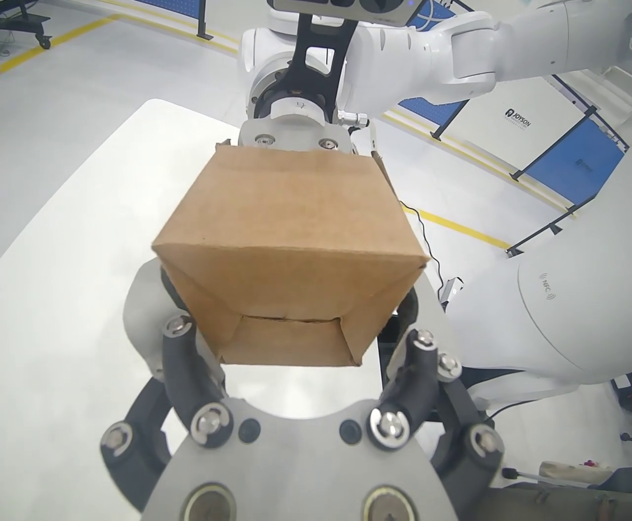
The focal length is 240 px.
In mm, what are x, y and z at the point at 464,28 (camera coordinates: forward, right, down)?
(253, 194, -281)

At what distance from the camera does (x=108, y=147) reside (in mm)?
441

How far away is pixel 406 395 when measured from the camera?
6.7 centimetres

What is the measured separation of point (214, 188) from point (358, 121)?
0.175 metres

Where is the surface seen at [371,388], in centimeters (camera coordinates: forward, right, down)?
(38.9, 11.6, 20.6)

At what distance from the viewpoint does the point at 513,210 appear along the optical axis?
259.7 centimetres

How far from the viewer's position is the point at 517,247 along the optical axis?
214.4 cm

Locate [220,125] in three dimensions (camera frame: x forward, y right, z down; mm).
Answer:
(602, -212, -362)

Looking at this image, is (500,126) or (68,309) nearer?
(68,309)

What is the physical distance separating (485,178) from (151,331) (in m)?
3.702

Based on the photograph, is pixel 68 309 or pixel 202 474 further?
pixel 68 309

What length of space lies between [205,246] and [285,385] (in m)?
0.329

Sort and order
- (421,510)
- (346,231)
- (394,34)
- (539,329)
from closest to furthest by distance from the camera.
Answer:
1. (421,510)
2. (346,231)
3. (394,34)
4. (539,329)

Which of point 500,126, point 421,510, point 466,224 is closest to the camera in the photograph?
point 421,510

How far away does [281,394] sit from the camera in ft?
1.090

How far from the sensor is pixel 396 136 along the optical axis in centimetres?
253.4

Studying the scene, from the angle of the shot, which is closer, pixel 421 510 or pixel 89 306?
pixel 421 510

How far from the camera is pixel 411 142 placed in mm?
2576

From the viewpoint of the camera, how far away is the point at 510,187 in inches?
115.47

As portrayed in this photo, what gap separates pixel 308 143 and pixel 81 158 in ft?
4.984

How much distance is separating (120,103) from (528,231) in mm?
3806

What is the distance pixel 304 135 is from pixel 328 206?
0.283 ft

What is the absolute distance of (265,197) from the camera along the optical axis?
0.268ft
